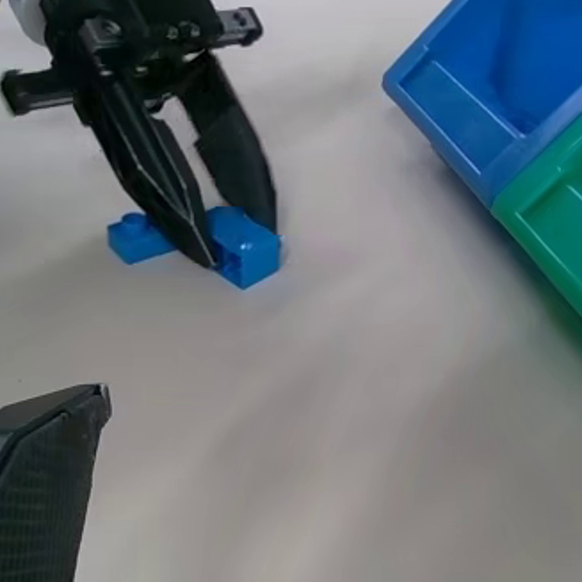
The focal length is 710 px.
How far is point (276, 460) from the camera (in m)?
0.20
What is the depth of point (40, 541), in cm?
7.6
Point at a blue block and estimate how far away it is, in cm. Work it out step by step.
Pixel: (248, 246)
Edges: (217, 250), (278, 237)
Apparent size = sqrt((278 - 217)^2 + (250 - 237)^2) = 62 px
Real size ≈ 2.2 cm
Depth = focal length * real size / apparent size = 710 * 2.2 / 62 = 25.2 cm
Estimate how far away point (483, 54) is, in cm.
33.5
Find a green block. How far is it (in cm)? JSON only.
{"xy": [581, 193], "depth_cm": 23.5}
